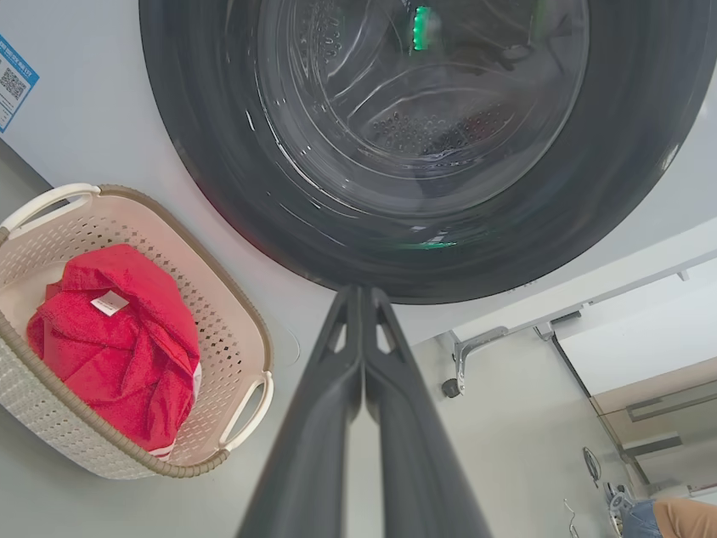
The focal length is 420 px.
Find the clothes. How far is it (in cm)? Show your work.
Pixel: (107, 353)
Edges: (57, 283), (195, 394)
Size in the image = √((195 − 57)² + (394 − 283)²) = 177 px
True size ≈ 17.9 cm
Depth = focal length × true size / size in the image = 420 × 17.9 / 177 = 42.5 cm
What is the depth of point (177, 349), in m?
0.448
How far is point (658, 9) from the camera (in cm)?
30.1
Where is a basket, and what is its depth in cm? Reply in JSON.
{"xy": [6, 353], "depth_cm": 29.9}
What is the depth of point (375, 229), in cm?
45.0
